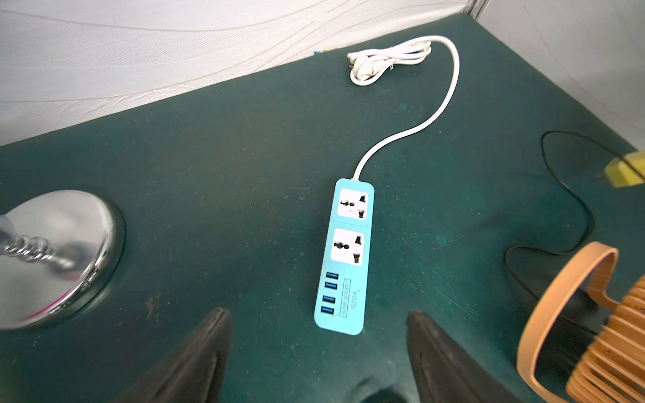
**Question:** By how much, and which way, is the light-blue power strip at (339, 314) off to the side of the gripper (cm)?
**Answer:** 1.9cm to the right

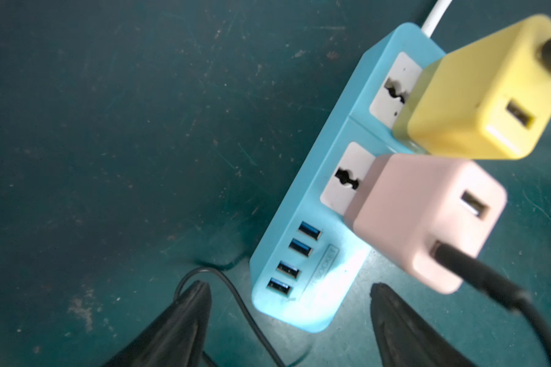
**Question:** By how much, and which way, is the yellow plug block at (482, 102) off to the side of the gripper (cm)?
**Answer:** 6.1cm to the right

